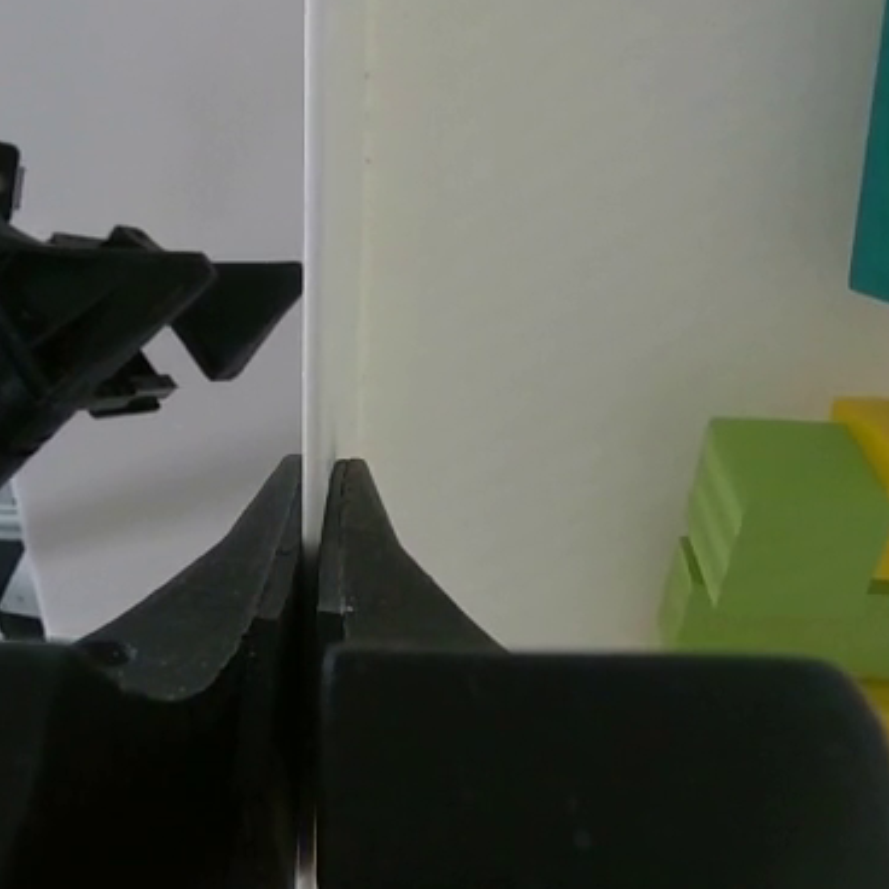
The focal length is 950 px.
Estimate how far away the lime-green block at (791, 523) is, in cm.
19.6
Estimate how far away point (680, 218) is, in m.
0.188
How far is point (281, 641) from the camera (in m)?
0.080
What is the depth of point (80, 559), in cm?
82.0
